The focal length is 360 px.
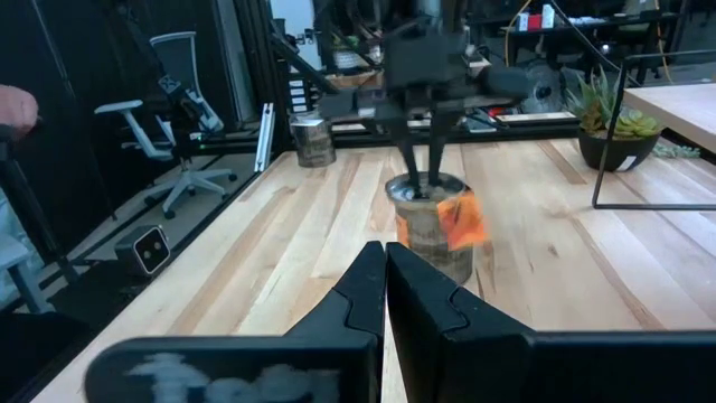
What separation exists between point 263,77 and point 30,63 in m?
2.251

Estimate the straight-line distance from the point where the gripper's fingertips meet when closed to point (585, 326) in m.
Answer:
0.276

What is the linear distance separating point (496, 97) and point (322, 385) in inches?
12.99

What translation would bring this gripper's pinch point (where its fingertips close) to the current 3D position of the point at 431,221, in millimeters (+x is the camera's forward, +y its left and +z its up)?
(212, -56, -1)

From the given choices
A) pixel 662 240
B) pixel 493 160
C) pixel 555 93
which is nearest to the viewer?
pixel 662 240

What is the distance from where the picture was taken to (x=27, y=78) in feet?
6.827

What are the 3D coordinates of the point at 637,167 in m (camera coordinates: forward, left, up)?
(0.540, -0.423, 0.048)

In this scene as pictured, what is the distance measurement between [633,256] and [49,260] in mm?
2645

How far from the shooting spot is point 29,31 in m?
2.099

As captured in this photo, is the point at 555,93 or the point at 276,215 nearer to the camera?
the point at 276,215

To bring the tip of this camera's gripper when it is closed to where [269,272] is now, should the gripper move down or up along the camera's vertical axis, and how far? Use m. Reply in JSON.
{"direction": "down", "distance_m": 0.065}

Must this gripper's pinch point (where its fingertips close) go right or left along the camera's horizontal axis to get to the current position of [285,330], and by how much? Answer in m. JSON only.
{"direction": "left", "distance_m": 0.075}

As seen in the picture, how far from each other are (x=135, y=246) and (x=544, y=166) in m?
0.587

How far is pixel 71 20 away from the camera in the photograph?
7.679 feet

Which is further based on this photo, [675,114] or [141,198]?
[141,198]

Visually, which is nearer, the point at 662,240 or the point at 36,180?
the point at 662,240

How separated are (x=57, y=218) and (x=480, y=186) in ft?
8.746

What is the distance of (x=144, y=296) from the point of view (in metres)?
0.398

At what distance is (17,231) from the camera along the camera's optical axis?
190.6 cm

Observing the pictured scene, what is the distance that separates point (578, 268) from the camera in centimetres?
36.2

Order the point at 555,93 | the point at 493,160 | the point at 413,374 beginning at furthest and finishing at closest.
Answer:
1. the point at 555,93
2. the point at 493,160
3. the point at 413,374

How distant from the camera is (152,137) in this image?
2.565 m

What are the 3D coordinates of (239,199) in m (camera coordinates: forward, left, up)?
(0.599, 0.191, -0.001)

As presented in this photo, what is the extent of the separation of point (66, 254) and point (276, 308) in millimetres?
2587

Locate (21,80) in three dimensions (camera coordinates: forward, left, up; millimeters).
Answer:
(2047, 1902, 677)

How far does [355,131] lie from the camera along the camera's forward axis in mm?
802

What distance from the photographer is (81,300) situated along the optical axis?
178.1 cm
